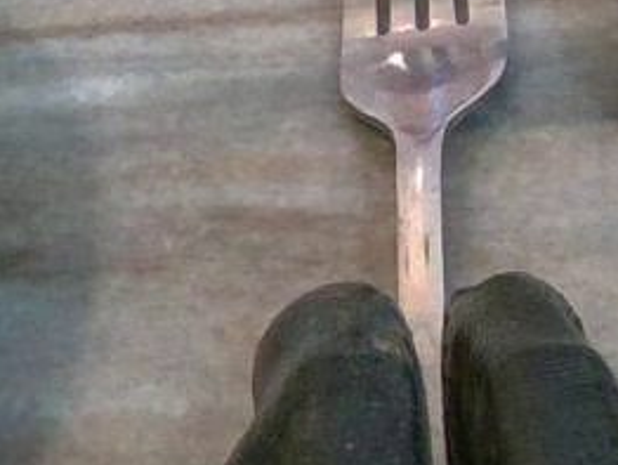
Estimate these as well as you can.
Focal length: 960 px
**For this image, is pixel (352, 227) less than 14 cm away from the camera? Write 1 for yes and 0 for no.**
1

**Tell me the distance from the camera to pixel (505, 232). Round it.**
From the viewpoint of this photo, pixel (505, 232) is 11 cm away.

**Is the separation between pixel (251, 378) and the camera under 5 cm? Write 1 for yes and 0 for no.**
0

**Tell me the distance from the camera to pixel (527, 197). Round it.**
The distance from the camera to pixel (527, 197) is 11 cm.

